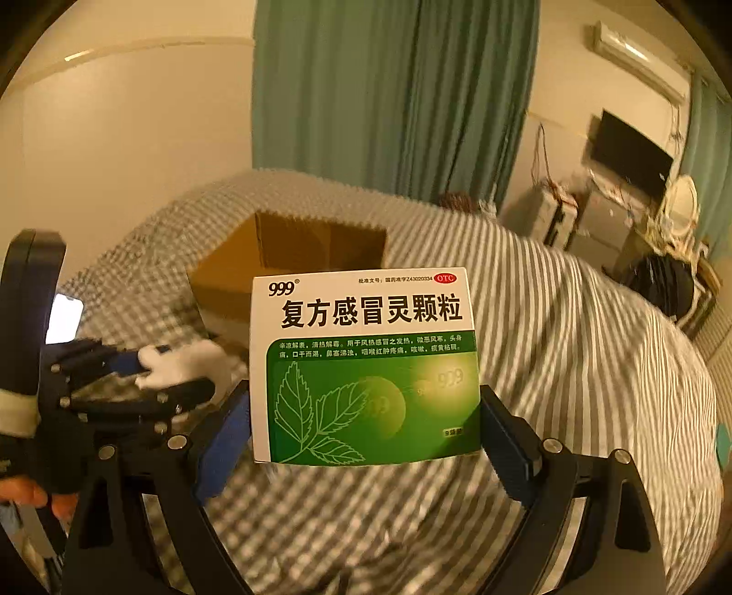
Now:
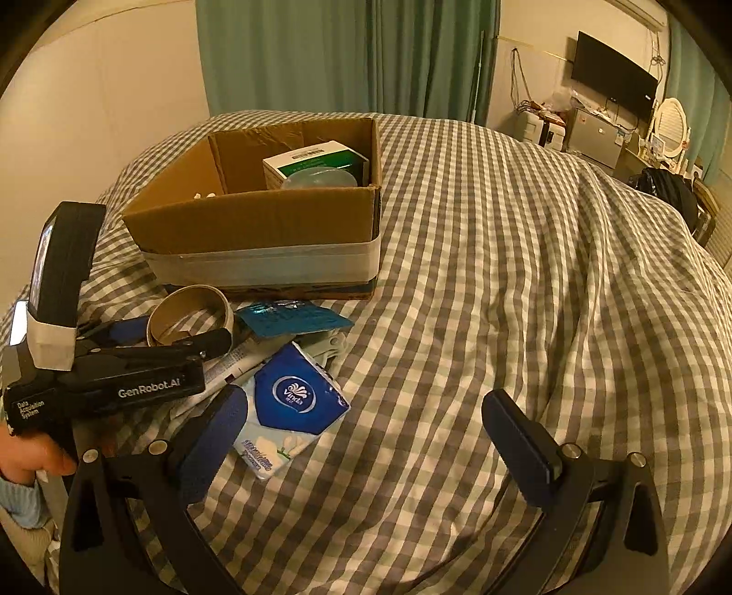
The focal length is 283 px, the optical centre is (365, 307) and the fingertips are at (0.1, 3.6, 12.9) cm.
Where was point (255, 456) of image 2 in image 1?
[269, 465]
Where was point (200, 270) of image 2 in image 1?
[240, 330]
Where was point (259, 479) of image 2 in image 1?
[269, 482]
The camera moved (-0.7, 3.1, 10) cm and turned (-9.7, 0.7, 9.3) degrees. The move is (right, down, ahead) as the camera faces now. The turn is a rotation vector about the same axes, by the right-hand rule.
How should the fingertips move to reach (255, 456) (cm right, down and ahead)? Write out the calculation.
Match in image 1: (269, 465)
Lens distortion: significant, but it mostly cancels in the depth
Corrected for the turn = (269, 465) rotated by (9.7, -0.7, -9.3) degrees = (294, 420)
Parallax in x = 294 - 255 = 39 px
Pixels from centre = 294 - 365 = -71 px
Depth = (focal length · move right - pixels from centre · move ahead) / parallax = (283 · (-0.7) - (-71) · 10) / 39 = (-198.1 - (-710)) / 39 = 511.9 / 39 = 13.1 cm
Right of the camera ≈ -6.1 cm
Down from the camera ≈ 8.2 cm
From the fingertips = (right, down, depth) - fingertips = (-6.1, 8.2, 13.1) - (0.1, 3.6, 12.9) = (-6.2, 4.6, 0.2) cm
Between the fingers? no
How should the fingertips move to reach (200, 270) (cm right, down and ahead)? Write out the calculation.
Match in image 1: (240, 330)
Lens distortion: too large to triangulate
Depth by eye ≈ 20.0 cm
Right of the camera ≈ -13.4 cm
Down from the camera ≈ -3.0 cm
From the fingertips = (right, down, depth) - fingertips = (-13.4, -3.0, 20.0) - (0.1, 3.6, 12.9) = (-13.5, -6.6, 7.1) cm
Between the fingers? no
